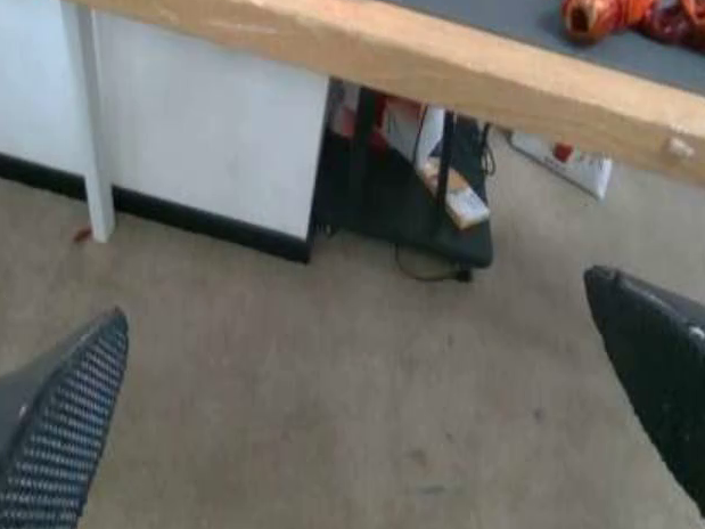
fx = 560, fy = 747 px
Operator: Which of the spot at pixel (278, 230) or the table at pixel (272, 13) is the shorter distance from the camera?
Robot: The table at pixel (272, 13).
Operator: farther from camera: the spot at pixel (308, 440) than the spot at pixel (652, 57)? Yes or no?
Robot: Yes.
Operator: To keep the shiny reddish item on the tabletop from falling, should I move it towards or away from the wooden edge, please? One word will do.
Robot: Away
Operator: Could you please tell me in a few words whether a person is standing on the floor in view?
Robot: No, nobody is visible.
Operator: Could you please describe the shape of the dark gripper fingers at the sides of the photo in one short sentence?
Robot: They taper to a blunt, rounded tip.
Operator: Please tell me the depth of the spot at pixel (152, 372) as seen from the camera. Use mm.
Robot: 976mm.
Operator: Find the depth of the spot at pixel (485, 474). Use mm.
Robot: 1013mm.
